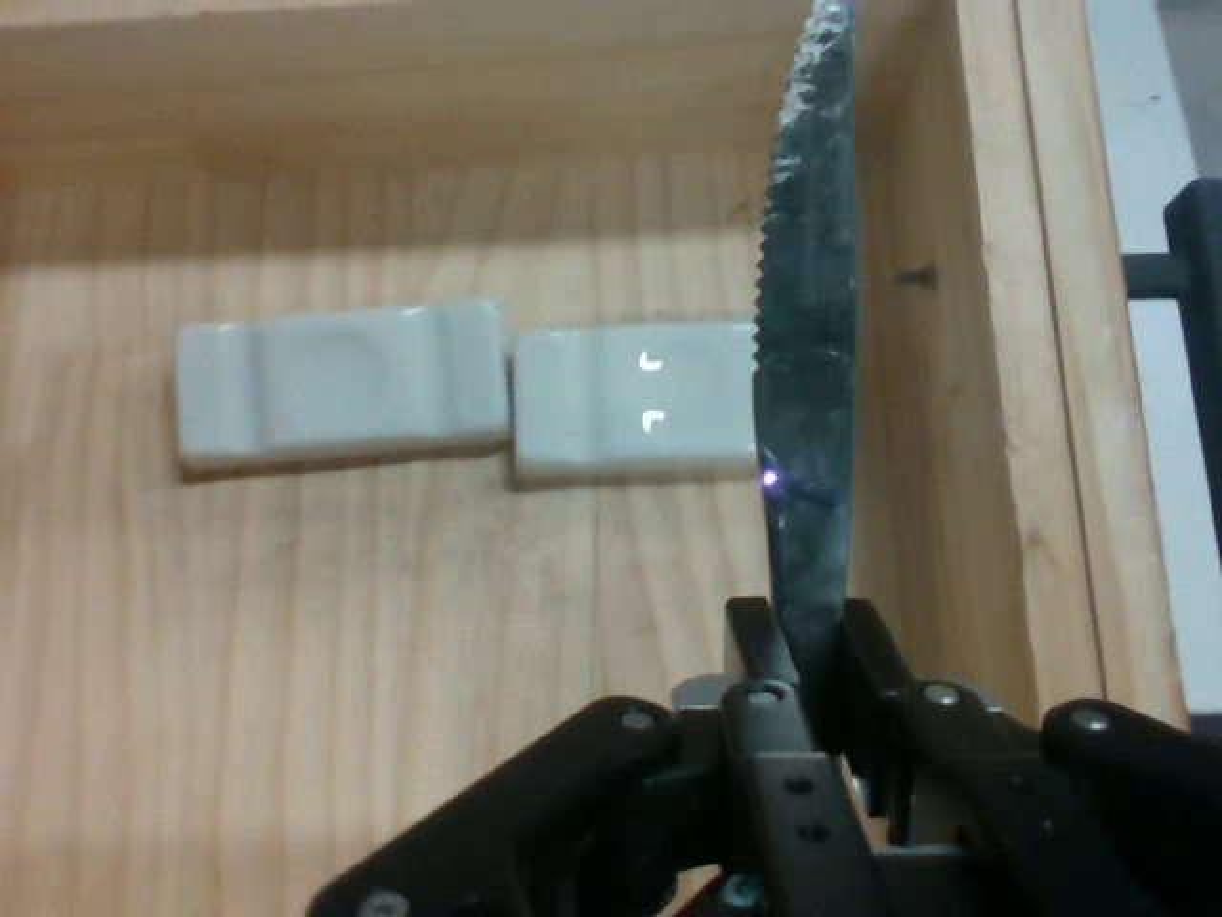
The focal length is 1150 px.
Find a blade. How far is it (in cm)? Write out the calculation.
Pixel: (808, 253)
Edges: (757, 364), (854, 366)
Span in pixels = sqrt((854 - 757)^2 + (366 - 364)^2) = 97 px
Real span ≈ 1.4 cm
Distance from the camera = focal length * real span / span in pixels = 1150 * 1.4 / 97 = 16.6 cm
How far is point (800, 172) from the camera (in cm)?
17.0
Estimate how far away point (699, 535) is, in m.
0.355
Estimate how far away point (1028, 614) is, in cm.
26.6
